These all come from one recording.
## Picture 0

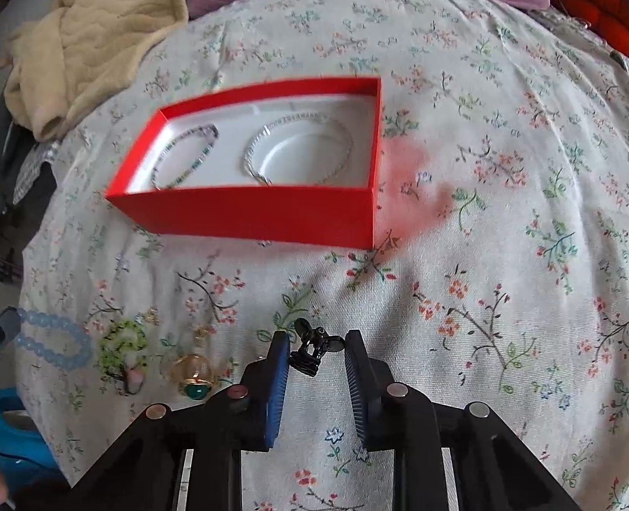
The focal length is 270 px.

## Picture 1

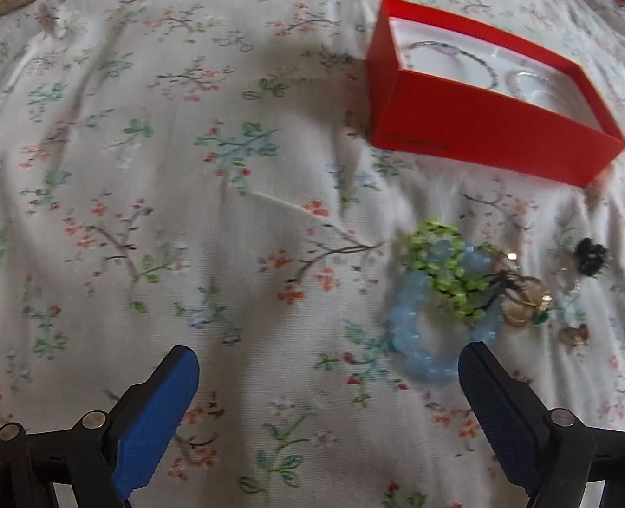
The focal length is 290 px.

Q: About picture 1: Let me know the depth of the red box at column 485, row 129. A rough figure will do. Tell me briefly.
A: I'd estimate 17cm.
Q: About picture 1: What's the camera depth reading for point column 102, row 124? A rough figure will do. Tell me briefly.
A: Close to 19cm.
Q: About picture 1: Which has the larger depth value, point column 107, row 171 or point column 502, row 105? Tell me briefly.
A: Point column 107, row 171 is more distant.
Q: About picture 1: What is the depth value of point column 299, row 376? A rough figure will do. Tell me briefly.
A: Roughly 14cm from the viewpoint.
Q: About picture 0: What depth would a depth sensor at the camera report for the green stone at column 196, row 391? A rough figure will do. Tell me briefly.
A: 14cm or so.
